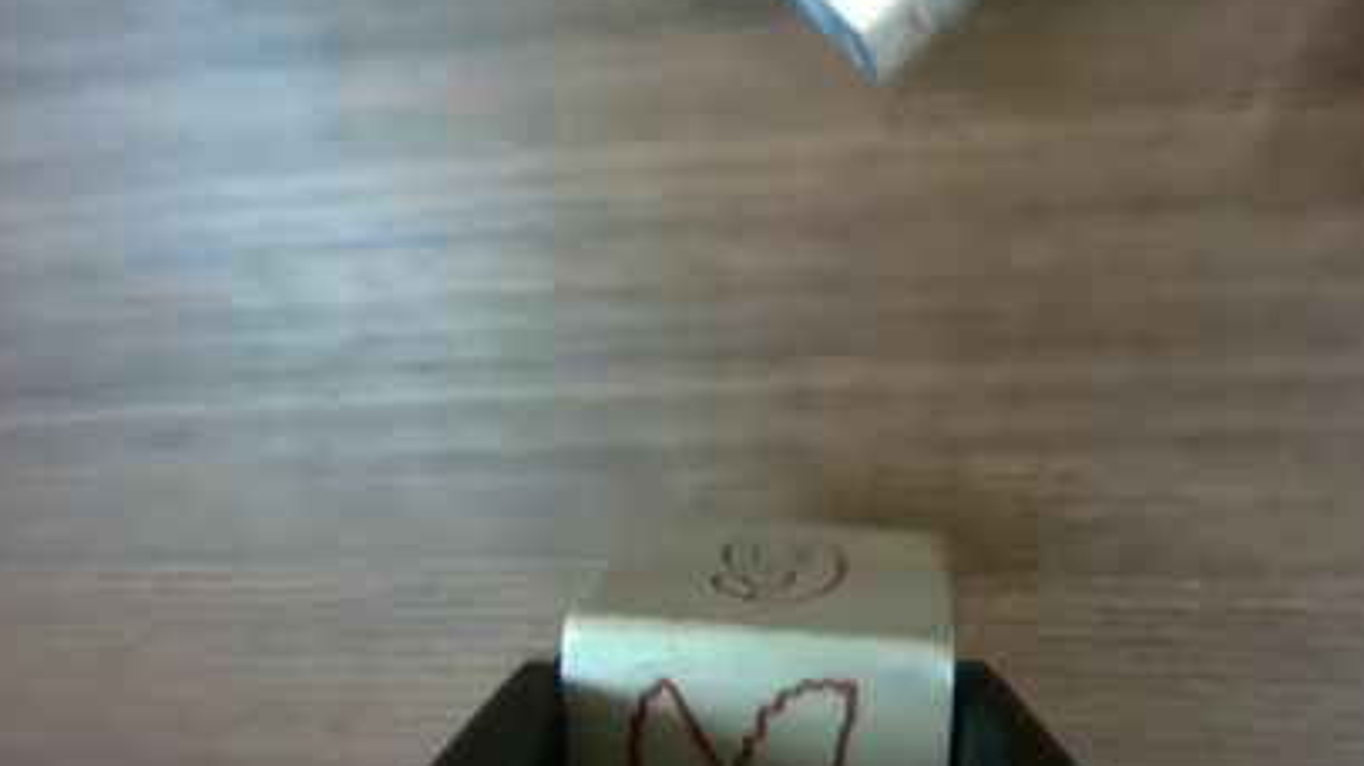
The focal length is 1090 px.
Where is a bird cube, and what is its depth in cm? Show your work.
Pixel: (757, 646)
Opposite edges: (566, 724), (949, 724)
Apparent size = 949 - 566 = 383 px
Real size ≈ 2.9 cm
Depth = focal length × real size / apparent size = 1090 × 2.9 / 383 = 8.3 cm
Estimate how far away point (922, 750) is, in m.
0.082
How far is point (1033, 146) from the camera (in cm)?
12.2
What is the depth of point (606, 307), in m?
0.132
